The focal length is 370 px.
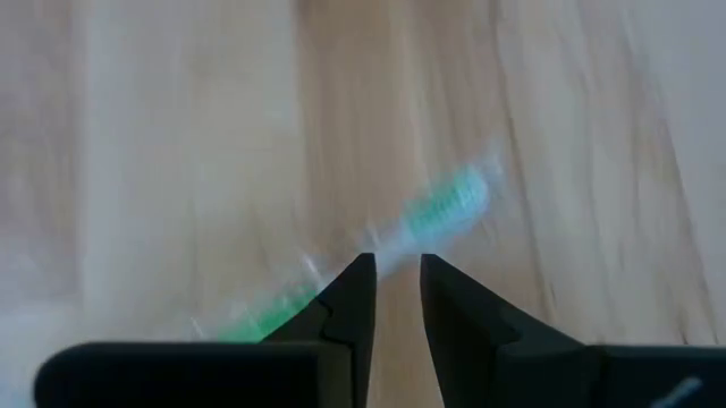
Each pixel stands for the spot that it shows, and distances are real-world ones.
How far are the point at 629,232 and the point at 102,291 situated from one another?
0.190 meters

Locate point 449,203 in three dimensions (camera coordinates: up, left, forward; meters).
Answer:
(0.001, -0.031, 0.132)

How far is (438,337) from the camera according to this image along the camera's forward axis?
0.281 feet

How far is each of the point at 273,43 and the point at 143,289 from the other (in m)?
0.106

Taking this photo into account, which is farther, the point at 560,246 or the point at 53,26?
the point at 53,26

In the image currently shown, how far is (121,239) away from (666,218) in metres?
0.197

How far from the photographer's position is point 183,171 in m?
0.139

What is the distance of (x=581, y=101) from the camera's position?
0.442 ft

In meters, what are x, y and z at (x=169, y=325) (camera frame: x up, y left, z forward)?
(-0.043, 0.070, 0.131)

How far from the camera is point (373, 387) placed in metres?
0.125

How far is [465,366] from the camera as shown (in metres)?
0.070

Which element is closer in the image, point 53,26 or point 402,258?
point 402,258

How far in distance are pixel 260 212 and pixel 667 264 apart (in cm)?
14.4

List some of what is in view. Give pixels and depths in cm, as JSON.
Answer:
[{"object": "green-and-white toothbrush", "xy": [437, 206], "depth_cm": 13.2}]

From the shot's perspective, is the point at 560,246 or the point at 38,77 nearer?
the point at 560,246

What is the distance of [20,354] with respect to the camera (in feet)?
0.435

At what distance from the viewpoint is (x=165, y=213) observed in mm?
137

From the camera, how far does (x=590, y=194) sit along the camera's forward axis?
130 mm
